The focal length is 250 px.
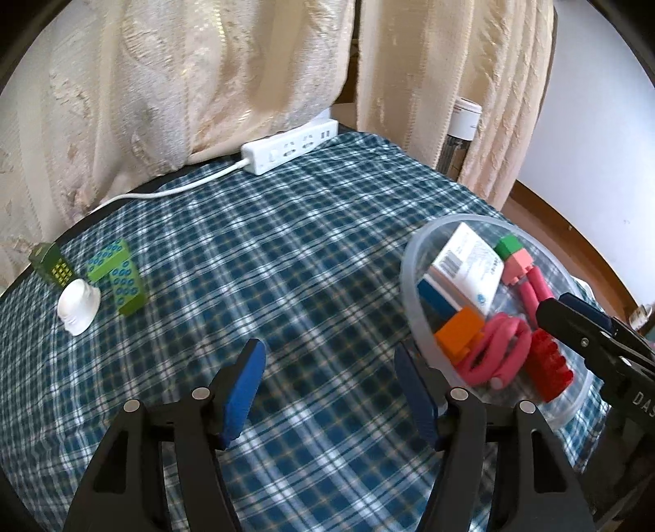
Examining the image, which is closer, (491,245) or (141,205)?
(491,245)

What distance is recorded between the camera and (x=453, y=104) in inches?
15.02

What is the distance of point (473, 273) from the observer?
0.618ft

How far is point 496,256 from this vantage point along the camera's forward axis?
0.689ft

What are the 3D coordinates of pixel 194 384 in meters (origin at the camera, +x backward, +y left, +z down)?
(-0.149, 0.095, 0.076)

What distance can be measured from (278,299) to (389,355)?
9.7 centimetres

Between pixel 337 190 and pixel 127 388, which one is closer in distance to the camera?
pixel 127 388

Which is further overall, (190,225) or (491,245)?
(190,225)

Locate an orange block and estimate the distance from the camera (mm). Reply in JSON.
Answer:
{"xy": [460, 329], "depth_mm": 140}

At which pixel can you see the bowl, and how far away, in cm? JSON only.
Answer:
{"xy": [414, 286], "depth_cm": 17.2}

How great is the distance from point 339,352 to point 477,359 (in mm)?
103

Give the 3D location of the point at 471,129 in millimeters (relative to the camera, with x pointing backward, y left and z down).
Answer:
(-463, -350, -358)

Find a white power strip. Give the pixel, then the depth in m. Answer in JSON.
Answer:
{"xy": [286, 145], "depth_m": 0.333}

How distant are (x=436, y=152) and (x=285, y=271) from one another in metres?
0.473

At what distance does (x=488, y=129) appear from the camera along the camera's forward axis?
735 millimetres

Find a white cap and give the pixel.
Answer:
(79, 305)

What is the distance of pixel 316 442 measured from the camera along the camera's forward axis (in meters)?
0.133

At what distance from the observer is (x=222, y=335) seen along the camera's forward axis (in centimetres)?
17.6

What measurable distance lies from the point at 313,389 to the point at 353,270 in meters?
0.108

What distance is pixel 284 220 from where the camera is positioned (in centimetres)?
26.1

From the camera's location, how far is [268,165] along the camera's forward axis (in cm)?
32.8
